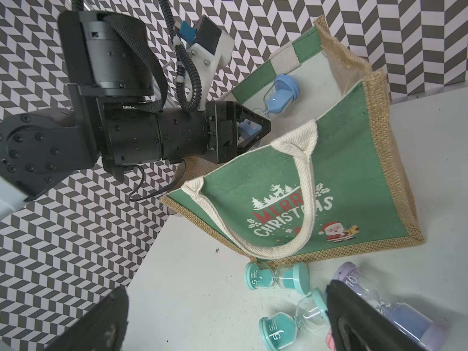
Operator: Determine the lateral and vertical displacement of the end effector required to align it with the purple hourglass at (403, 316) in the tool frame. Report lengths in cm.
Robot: Right: 19.9 centimetres; down: 12.5 centimetres
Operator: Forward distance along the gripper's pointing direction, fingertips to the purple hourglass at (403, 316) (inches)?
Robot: 2.7 inches
